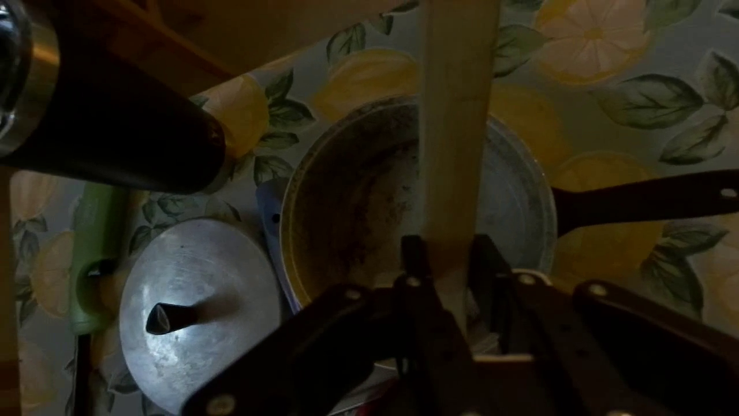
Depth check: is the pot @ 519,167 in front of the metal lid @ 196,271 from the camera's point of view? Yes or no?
Yes.

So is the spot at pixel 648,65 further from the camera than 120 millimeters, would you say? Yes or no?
Yes.

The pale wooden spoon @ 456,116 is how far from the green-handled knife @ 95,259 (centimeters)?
37.8 centimeters.

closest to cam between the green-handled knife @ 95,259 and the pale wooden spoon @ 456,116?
The pale wooden spoon.

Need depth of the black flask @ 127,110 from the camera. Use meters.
0.267 meters.

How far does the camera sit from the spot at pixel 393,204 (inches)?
12.4 inches.

